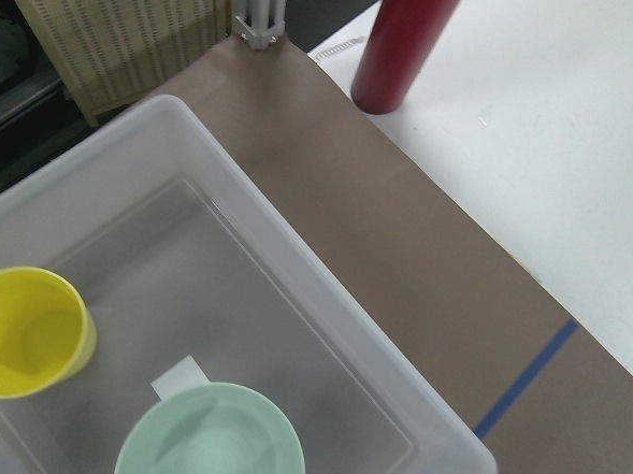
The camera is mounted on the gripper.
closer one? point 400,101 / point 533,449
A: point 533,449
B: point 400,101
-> A
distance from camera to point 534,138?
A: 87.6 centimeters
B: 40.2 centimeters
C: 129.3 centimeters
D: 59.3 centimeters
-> D
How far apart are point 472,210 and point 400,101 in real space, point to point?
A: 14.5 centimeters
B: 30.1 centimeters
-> A
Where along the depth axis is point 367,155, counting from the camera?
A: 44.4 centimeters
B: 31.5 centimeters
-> A
